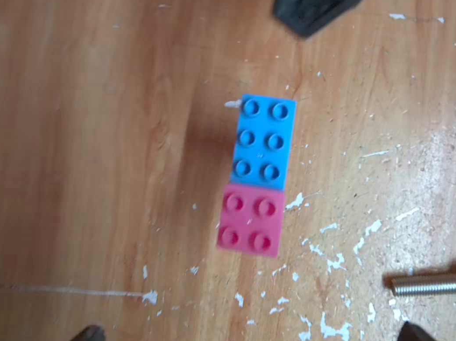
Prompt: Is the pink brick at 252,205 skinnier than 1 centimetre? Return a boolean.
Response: False

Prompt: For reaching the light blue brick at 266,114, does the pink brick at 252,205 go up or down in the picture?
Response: Up.

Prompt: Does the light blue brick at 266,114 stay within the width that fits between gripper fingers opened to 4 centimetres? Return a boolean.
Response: True

